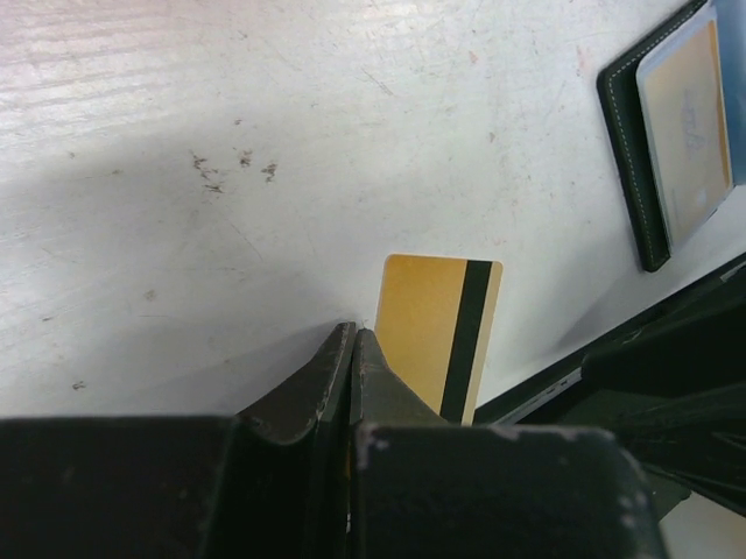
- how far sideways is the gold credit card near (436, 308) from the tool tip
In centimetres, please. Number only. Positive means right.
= 2.9
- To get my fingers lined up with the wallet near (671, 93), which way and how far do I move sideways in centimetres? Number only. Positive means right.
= 13.1
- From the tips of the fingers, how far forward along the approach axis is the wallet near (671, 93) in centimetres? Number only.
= 10.5
